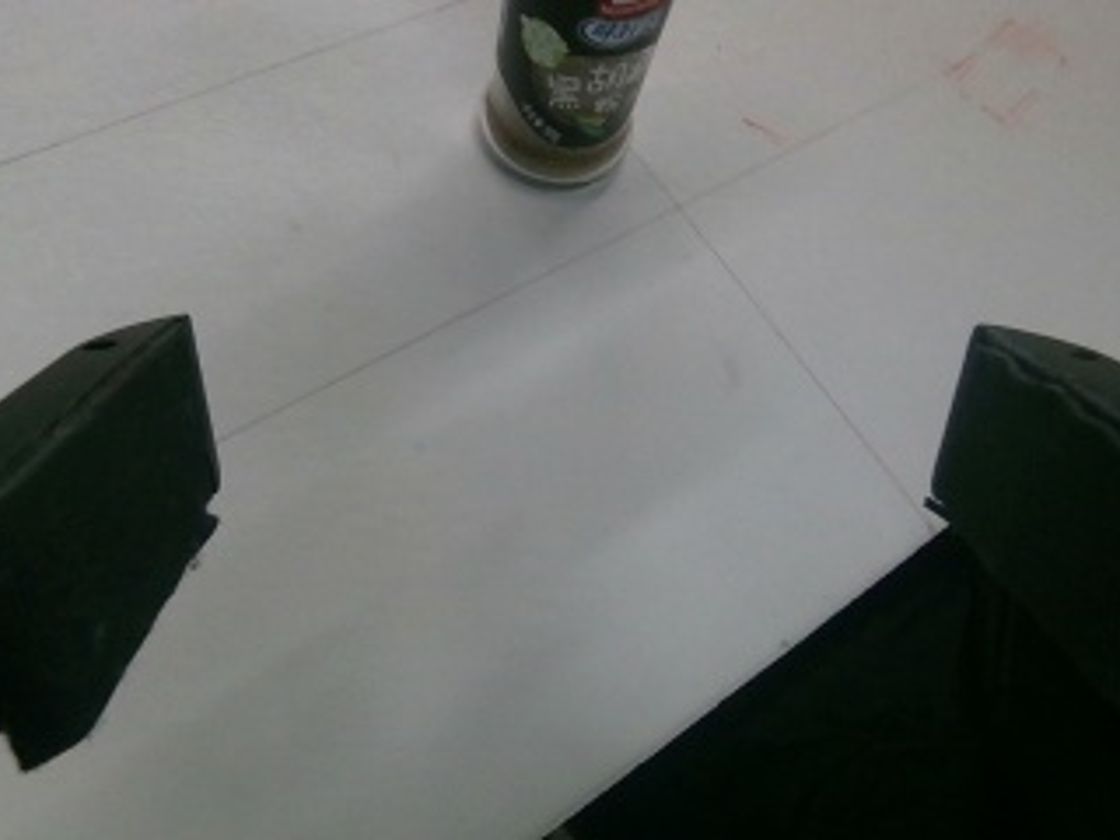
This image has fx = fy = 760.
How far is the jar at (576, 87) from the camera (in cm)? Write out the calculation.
Real span ≈ 3.5 cm
Opposite edges: (495, 70), (635, 100)
Span in pixels = sqrt((635 - 495)^2 + (100 - 70)^2) = 143 px
Distance from the camera = focal length * real span / span in pixels = 760 * 3.5 / 143 = 18.6 cm
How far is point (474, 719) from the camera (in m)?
0.154
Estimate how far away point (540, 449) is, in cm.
17.8
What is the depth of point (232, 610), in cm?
15.5
